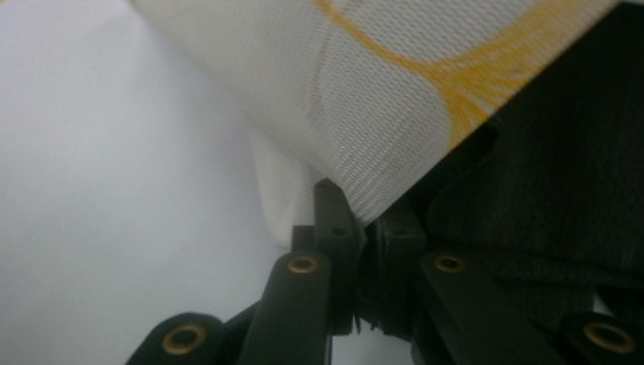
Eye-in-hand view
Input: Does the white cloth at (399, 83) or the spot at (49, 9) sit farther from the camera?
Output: The spot at (49, 9).
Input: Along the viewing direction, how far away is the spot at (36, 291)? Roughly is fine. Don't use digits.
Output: Seventeen centimetres.
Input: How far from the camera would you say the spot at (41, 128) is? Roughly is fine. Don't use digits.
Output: Twenty centimetres.
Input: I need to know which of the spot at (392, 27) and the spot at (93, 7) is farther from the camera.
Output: The spot at (93, 7).
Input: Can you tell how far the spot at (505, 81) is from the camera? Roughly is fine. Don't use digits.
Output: Seven centimetres.
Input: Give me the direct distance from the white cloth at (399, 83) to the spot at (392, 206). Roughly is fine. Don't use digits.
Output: Three centimetres.
